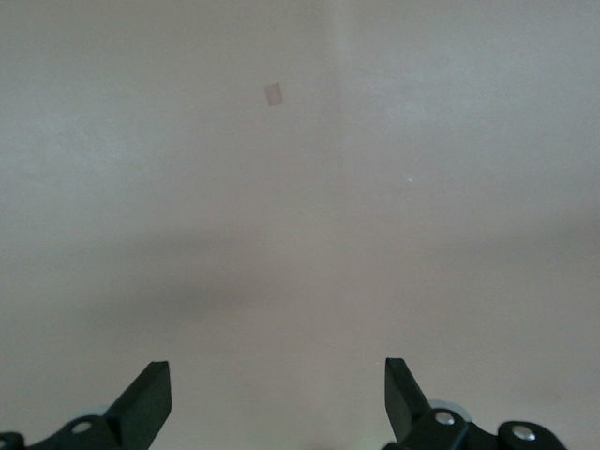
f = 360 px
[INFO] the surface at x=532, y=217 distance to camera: 58 centimetres
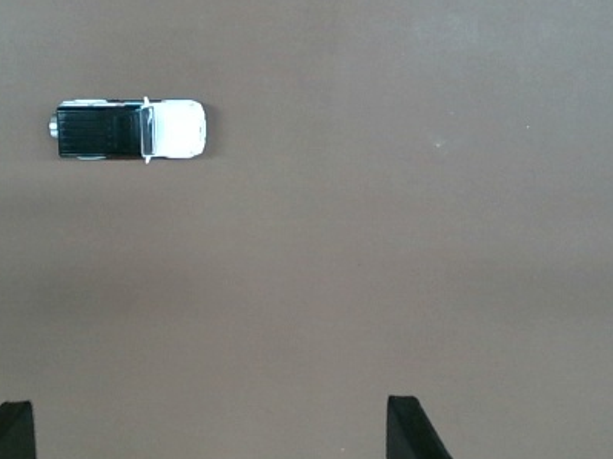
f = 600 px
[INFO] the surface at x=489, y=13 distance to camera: 53 centimetres
